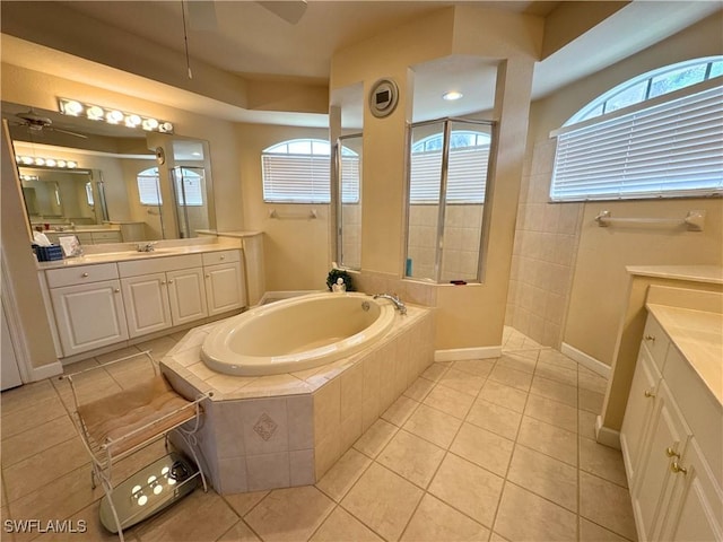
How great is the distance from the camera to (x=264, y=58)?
2564 mm

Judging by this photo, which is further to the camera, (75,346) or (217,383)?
(75,346)

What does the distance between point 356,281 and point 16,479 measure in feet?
7.38

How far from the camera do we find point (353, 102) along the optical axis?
2688 millimetres

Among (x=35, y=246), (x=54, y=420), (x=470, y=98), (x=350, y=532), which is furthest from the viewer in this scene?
(x=470, y=98)

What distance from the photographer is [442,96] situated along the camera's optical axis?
8.93 ft

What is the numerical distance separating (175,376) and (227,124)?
3181 mm

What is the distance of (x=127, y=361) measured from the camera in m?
2.42

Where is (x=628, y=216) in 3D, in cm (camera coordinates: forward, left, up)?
(205, -189, 39)

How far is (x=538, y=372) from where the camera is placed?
7.66 ft

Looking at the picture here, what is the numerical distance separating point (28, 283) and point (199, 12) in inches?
83.5

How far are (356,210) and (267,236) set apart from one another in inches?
65.5

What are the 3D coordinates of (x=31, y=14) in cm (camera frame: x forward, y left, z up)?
(176, 201, 156)

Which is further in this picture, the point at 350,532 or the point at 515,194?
the point at 515,194

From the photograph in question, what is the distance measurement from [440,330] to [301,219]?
2.40 m

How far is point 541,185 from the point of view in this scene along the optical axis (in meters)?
2.73

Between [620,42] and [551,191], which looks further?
[551,191]

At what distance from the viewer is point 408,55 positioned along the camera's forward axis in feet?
6.85

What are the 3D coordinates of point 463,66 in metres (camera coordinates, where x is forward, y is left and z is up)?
(2.11, -0.74, 1.49)

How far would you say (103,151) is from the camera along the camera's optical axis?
2615 millimetres

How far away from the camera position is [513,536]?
1160 millimetres

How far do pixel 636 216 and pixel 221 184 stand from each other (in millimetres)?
3950

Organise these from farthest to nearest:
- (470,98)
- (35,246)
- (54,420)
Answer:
(470,98), (35,246), (54,420)
